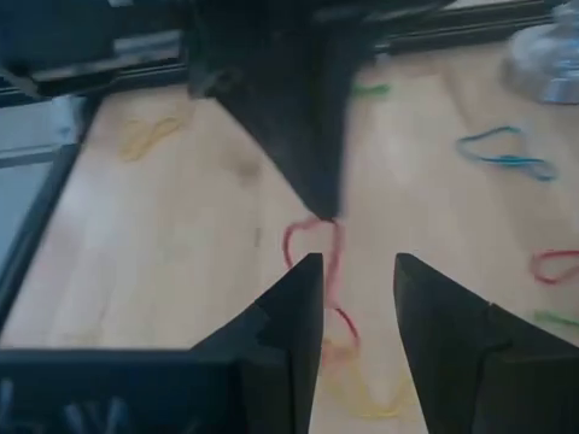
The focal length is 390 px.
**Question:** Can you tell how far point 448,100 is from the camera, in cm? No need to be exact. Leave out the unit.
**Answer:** 47

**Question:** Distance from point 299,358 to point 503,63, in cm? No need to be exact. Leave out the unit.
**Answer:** 55

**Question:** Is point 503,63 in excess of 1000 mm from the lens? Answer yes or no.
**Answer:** No

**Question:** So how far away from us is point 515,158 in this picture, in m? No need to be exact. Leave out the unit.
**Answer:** 0.40

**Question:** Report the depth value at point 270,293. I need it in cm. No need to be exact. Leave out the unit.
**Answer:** 8

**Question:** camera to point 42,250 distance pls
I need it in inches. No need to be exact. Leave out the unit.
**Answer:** 17

